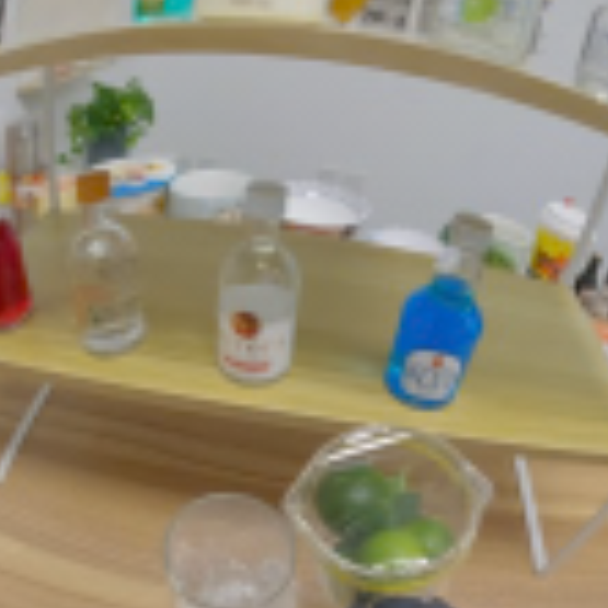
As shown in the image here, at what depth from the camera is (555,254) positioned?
0.607 meters

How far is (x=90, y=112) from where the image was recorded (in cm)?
126.2

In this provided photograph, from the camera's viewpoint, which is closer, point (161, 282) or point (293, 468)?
point (161, 282)

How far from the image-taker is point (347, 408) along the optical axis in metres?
0.234

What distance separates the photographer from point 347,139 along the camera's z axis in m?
1.944

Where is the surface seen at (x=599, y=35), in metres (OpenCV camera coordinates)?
(0.157, -0.165, 0.203)

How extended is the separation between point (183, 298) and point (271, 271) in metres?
0.111

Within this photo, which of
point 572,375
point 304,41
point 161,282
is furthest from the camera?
point 161,282

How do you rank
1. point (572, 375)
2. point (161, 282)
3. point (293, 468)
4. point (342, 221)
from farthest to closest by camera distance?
point (342, 221)
point (293, 468)
point (161, 282)
point (572, 375)

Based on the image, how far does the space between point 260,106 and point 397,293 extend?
1808mm

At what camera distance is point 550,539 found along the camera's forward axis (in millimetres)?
334

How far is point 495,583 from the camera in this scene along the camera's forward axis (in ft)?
0.986

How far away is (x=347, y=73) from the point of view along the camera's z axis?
1784 millimetres

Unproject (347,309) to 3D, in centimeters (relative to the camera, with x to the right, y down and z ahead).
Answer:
(2.7, 0.3, 30.5)

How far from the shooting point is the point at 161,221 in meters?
0.391

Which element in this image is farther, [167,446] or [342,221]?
[342,221]

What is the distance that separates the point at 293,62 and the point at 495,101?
83.3 cm

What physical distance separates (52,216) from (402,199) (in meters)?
1.821

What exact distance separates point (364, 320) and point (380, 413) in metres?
0.079

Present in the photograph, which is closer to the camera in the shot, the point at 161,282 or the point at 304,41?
the point at 304,41

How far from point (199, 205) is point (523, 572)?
0.539 metres

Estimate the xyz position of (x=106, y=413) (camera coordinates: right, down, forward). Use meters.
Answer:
(-0.189, 0.095, 0.417)

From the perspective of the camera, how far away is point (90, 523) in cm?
32.2
